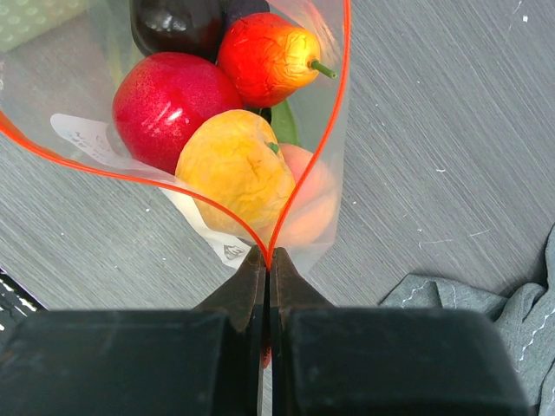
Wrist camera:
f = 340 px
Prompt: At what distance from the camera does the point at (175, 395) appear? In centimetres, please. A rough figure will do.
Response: 3 cm.

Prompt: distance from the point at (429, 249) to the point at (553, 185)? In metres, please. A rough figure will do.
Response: 0.19 m.

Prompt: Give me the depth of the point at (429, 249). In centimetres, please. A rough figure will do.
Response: 39 cm.

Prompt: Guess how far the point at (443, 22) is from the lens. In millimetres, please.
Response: 377 mm.

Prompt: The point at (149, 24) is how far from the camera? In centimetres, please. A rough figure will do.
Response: 21 cm.

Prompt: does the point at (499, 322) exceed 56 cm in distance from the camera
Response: Nope.

